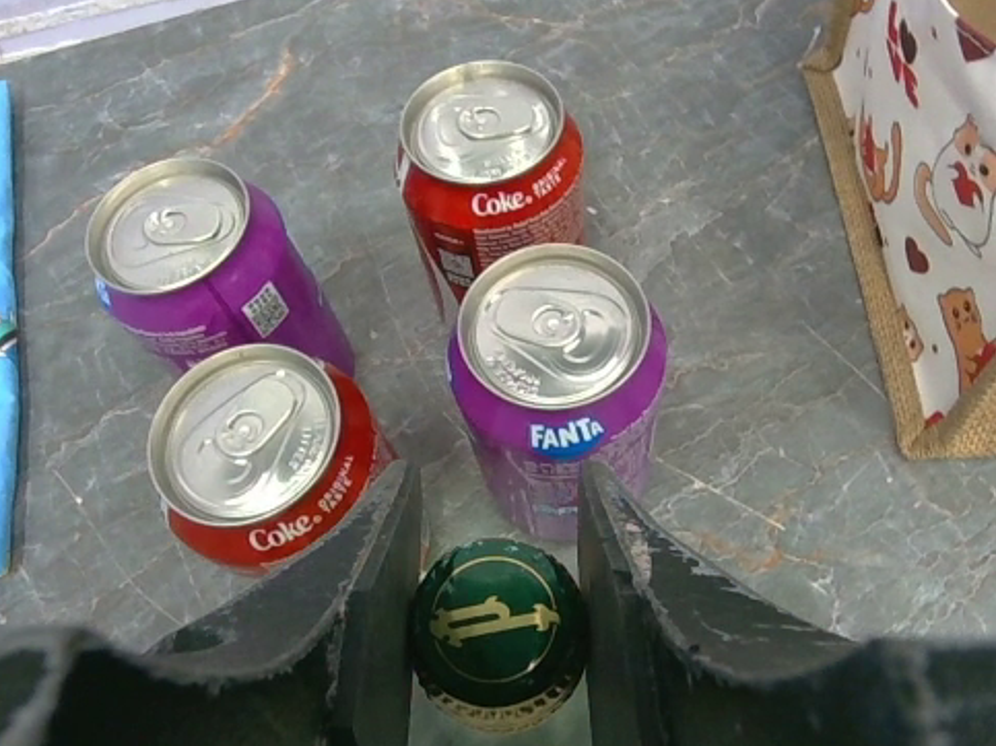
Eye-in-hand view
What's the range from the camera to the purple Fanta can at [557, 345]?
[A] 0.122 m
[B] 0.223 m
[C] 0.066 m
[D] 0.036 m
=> B
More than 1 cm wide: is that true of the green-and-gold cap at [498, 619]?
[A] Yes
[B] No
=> A
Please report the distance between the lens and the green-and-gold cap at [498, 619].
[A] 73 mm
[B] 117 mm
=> B
